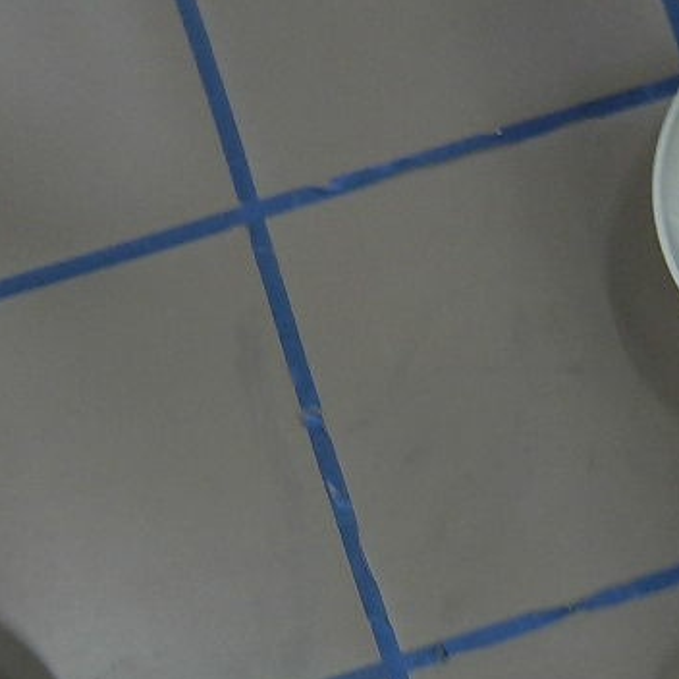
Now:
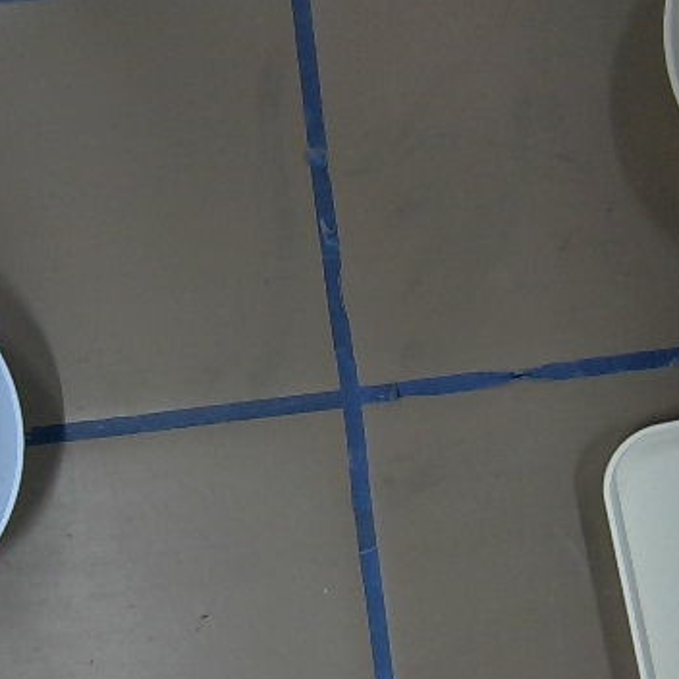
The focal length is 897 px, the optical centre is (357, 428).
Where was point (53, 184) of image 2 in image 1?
[30, 497]
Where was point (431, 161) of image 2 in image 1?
[433, 398]
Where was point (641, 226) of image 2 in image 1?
[668, 426]
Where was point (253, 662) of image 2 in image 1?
out of view
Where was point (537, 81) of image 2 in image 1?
[529, 295]
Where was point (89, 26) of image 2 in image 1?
[42, 321]
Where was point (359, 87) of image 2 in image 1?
[343, 335]
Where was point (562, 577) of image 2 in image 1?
out of view
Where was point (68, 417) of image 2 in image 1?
out of view
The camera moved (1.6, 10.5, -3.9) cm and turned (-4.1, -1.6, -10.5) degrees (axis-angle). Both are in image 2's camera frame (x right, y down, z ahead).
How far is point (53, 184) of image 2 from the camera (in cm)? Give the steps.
Match in image 1: (30, 497)
Lens distortion: small
Without the rotation = (30, 497) rotated by (4.1, 1.6, 10.5) degrees = (57, 375)
Disparity in y = 375 - 184 = 191 px
Pixels from centre = 375 - 428 = -53 px
Depth = (focal length * move down - pixels from centre * move ahead) / disparity = (897 * 10.5 - (-53) * (-3.9)) / 191 = (9418.5 - 206.7) / 191 = 9211.8 / 191 = 48.2 cm
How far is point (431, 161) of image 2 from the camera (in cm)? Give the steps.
Match in image 1: (433, 398)
Lens distortion: small
Without the rotation = (433, 398) rotated by (4.1, 1.6, 10.5) degrees = (469, 350)
Disparity in y = 350 - 161 = 189 px
Pixels from centre = 350 - 428 = -78 px
Depth = (focal length * move down - pixels from centre * move ahead) / disparity = (897 * 10.5 - (-78) * (-3.9)) / 189 = (9418.5 - 304.2) / 189 = 9114.3 / 189 = 48.2 cm
